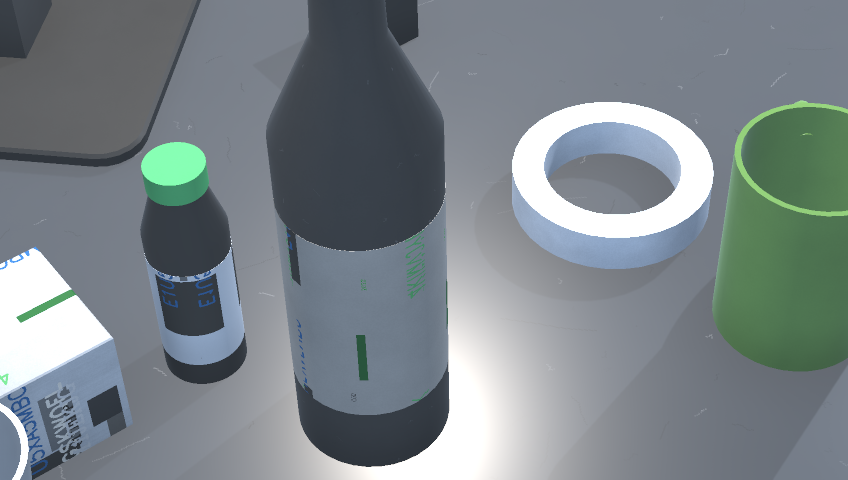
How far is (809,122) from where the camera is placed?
0.841 m

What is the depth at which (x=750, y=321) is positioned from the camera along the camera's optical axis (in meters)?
0.847

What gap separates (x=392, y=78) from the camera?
680 millimetres

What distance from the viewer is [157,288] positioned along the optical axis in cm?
81.9

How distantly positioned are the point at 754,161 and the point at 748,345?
0.094 meters

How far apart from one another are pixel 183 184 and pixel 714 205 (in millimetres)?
323

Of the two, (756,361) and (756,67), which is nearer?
(756,361)

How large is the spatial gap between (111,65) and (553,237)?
12.01 inches

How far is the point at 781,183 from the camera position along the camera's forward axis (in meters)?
0.870

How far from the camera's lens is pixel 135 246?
3.058ft

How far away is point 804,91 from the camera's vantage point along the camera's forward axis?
1.012m

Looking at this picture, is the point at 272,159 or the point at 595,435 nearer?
the point at 272,159

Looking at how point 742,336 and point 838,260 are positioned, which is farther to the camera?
point 742,336

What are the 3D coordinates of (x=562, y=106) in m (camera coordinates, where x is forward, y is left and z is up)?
(1.007, -0.083, 0.080)

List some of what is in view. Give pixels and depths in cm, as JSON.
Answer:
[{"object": "mug", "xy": [784, 244], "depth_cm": 79.9}]

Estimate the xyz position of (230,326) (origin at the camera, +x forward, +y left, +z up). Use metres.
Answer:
(0.842, 0.097, -0.043)

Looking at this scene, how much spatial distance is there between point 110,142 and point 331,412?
0.266 meters

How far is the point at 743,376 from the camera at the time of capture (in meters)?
0.856
